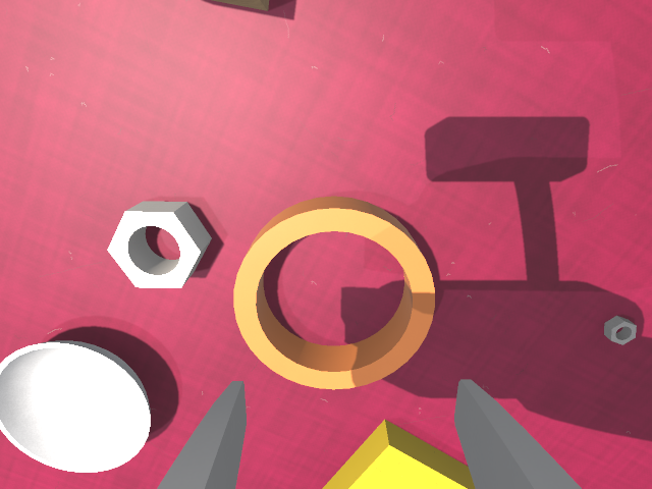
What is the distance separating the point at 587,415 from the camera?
256mm

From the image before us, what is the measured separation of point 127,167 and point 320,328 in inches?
5.12

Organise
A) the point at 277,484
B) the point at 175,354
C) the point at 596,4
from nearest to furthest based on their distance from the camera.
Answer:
the point at 596,4 → the point at 175,354 → the point at 277,484

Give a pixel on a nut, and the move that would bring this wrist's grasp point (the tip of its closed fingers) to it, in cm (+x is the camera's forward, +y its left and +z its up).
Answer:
(144,258), offset (8.3, 9.9, 4.1)

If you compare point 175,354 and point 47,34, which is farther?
point 175,354

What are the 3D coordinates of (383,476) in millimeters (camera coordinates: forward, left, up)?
(269, -36, -147)

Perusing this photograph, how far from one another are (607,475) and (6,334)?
1.228 feet

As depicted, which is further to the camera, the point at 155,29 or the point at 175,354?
the point at 175,354

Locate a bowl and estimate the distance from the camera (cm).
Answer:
(72, 405), 25.2 cm

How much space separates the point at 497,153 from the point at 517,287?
2.91 inches

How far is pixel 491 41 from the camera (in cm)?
18.9

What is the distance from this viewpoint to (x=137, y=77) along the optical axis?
0.195m

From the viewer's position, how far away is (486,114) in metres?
0.199

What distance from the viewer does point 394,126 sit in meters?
0.201

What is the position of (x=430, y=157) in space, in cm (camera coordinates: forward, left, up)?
(20.6, -5.1, 4.2)

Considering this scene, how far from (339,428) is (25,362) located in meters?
0.180

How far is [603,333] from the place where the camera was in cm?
23.7

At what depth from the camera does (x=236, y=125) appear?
7.95 inches

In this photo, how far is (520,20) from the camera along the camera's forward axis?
18.6 centimetres
